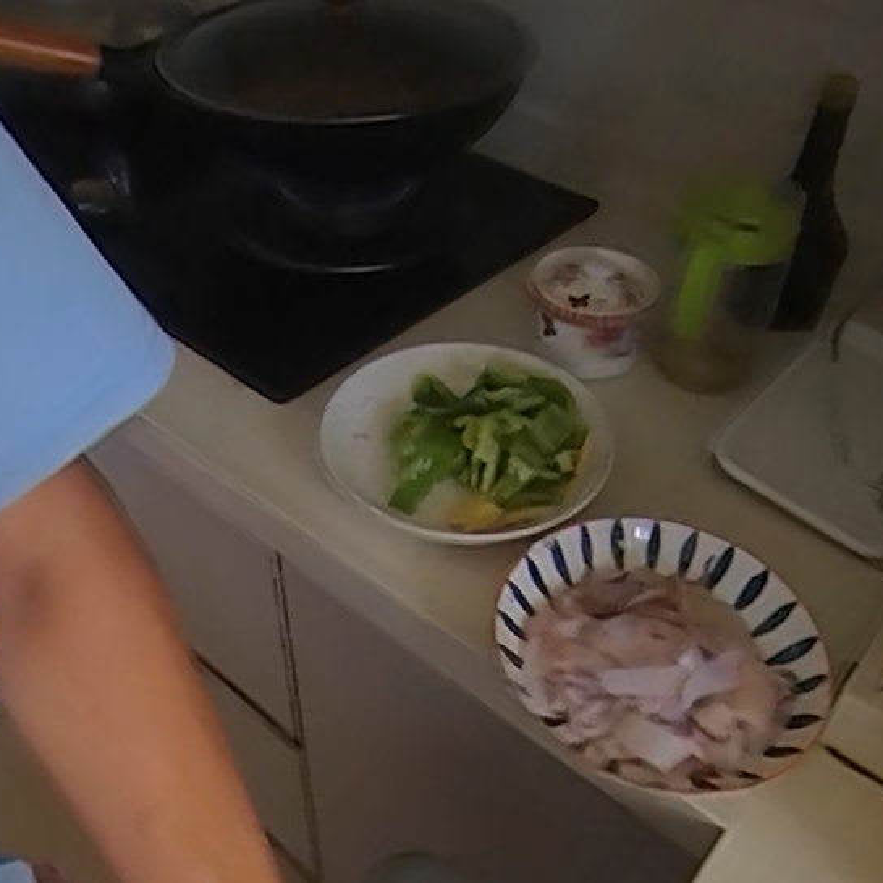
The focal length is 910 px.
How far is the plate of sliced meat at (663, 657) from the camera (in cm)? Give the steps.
Edge pixels: (500, 657), (828, 657)
True size ≈ 18.4 cm
Apparent size = 828 - 500 = 328 px
Depth = focal length · true size / apparent size = 910 · 18.4 / 328 = 51.0 cm
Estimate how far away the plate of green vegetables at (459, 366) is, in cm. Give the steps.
Edge pixels: (318, 444), (614, 444)
True size ≈ 20.6 cm
Apparent size = 614 - 318 = 296 px
Depth = focal length · true size / apparent size = 910 · 20.6 / 296 = 63.3 cm
